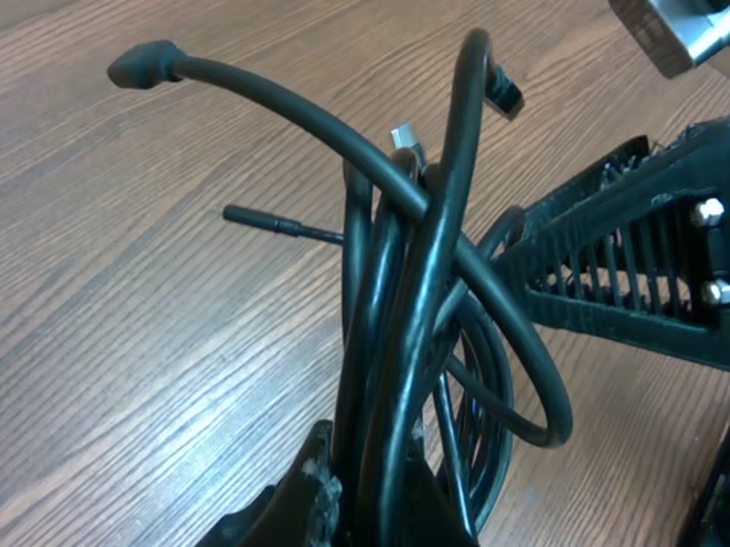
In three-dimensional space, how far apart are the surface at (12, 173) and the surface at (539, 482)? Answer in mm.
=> ~490 millimeters.
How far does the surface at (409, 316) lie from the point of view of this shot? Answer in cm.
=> ~8.1 centimeters.
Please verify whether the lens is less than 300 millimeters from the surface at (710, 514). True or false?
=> False.
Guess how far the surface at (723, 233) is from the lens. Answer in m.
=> ~0.122 meters.
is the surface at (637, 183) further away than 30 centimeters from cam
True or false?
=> False.
